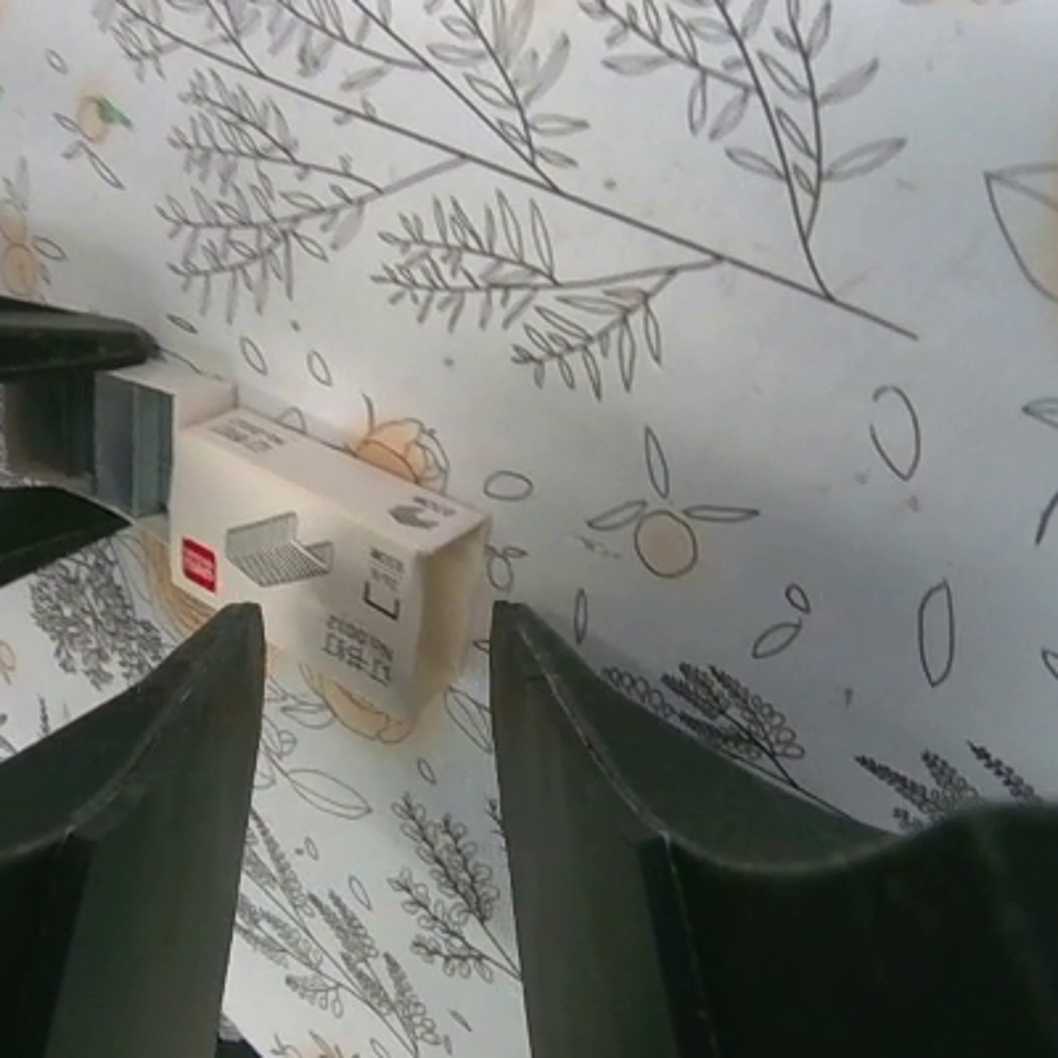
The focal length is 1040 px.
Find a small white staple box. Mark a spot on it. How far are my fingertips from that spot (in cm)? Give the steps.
Where the fingertips would meet: pixel (374, 626), depth ≈ 14.9 cm
Small white staple box: pixel (358, 562), depth ≈ 15.5 cm
Ahead = object depth - fingertip depth = 15.5 - 14.9 = 0.6 cm
Right of the fingertips ≈ -0.3 cm
Down from the fingertips ≈ -0.9 cm
Straight-line distance = sqrt(ahead^2 + right^2 + down^2) = sqrt(0.6^2 + (-0.3)^2 + (-0.9)^2) = 1.1 cm
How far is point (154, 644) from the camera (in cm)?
22.4
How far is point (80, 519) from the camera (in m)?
0.195
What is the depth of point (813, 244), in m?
0.121
